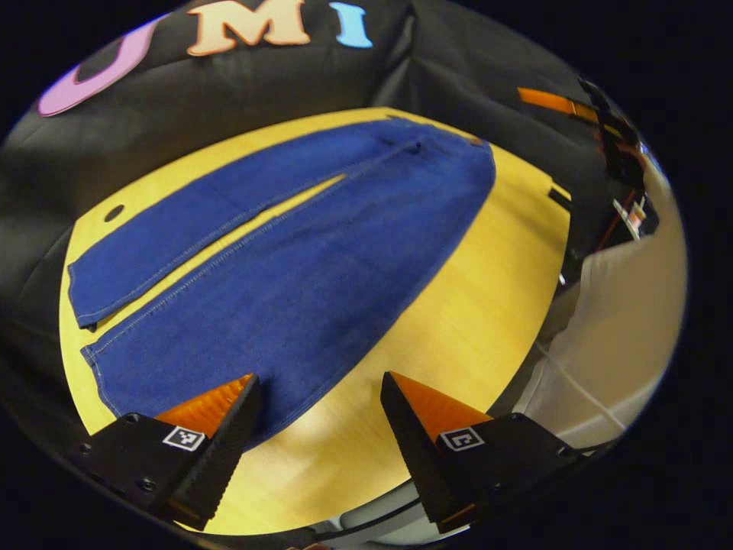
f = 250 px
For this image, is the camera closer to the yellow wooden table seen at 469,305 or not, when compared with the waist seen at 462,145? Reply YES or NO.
YES
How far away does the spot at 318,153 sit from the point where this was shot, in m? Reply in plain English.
The spot at 318,153 lies at roughly 0.343 m from the camera.
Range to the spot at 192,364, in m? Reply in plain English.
The spot at 192,364 sits 0.129 m from the camera.
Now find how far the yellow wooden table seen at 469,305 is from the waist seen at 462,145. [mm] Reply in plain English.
The distance from the waist seen at 462,145 to the yellow wooden table seen at 469,305 is 445 mm.
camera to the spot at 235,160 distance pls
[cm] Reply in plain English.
The estimated depth of the spot at 235,160 from the camera is 33.0 cm.
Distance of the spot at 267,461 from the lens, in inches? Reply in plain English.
From the lens, the spot at 267,461 is about 3.9 in away.
